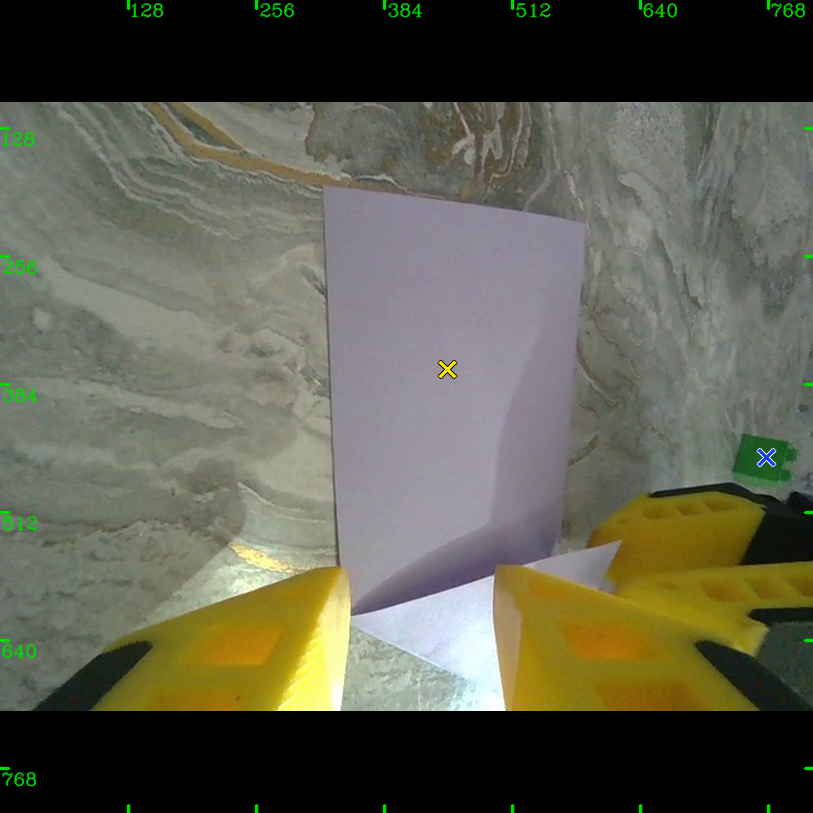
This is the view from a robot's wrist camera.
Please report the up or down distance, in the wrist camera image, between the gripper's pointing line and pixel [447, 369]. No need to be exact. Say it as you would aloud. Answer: Two centimetres up
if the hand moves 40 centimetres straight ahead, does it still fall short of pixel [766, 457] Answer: No
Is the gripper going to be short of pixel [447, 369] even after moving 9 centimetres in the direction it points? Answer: No
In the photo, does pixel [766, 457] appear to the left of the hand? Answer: No
